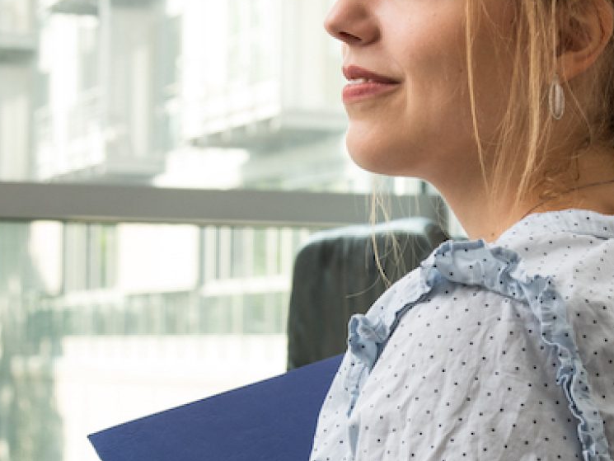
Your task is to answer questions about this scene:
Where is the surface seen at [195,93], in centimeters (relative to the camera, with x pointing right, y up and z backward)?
(-26, 32, -361)

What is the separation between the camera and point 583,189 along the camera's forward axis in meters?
0.84

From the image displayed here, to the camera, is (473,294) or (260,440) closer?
(473,294)

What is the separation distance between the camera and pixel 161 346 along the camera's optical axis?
3.53 meters

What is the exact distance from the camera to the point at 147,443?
1013mm

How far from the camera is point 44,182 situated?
3368 mm

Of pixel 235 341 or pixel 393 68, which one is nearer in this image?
pixel 393 68

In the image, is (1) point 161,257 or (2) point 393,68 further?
(1) point 161,257

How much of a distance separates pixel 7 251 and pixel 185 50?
0.64 metres

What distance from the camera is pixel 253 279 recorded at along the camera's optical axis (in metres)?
3.56

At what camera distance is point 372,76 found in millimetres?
885

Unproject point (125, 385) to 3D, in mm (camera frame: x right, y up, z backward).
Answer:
(-409, -352, -3524)

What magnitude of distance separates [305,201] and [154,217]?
0.35m

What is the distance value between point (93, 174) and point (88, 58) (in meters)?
0.28

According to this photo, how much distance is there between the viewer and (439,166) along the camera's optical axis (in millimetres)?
877

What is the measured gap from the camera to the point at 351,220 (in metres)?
3.54

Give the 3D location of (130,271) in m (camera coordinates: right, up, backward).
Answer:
(-0.39, -0.09, -3.48)

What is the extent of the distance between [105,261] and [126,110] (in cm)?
36

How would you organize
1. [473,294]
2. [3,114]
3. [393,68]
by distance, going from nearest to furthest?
[473,294], [393,68], [3,114]

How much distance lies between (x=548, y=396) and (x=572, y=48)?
0.89 ft

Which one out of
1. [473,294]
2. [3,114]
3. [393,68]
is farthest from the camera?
[3,114]

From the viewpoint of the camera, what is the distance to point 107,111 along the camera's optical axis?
3.56 meters

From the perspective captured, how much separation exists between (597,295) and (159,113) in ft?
9.70
